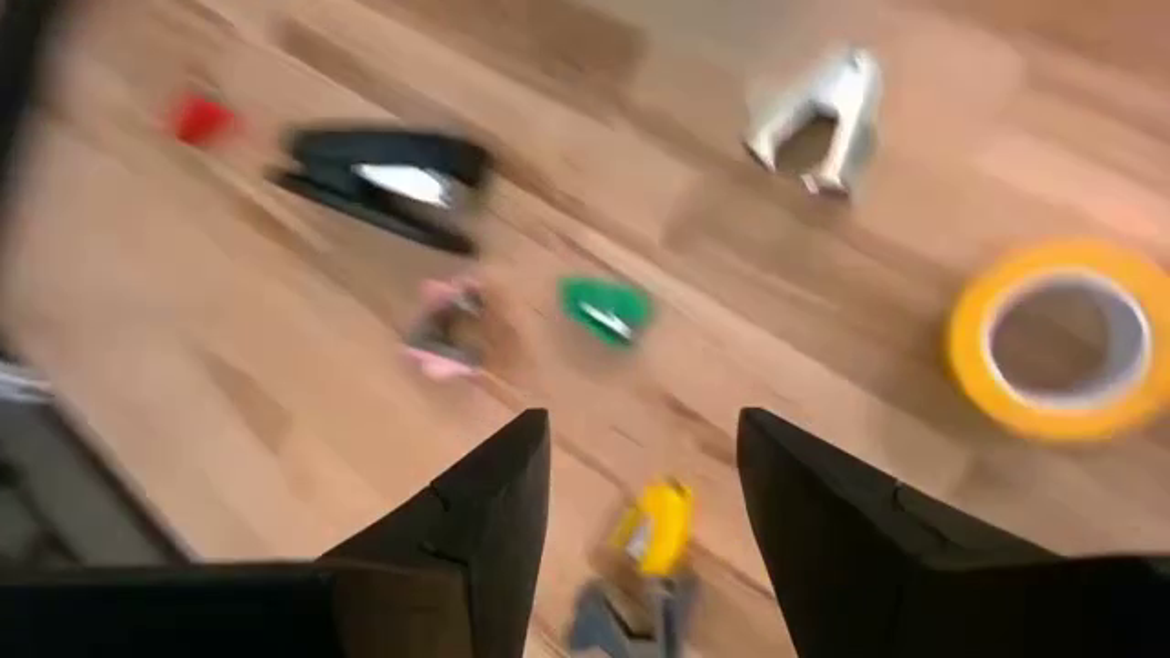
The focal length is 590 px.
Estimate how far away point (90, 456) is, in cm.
44.4
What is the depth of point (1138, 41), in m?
0.191
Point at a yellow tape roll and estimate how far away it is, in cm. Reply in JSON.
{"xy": [1083, 413], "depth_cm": 17.6}
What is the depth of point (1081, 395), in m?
0.180
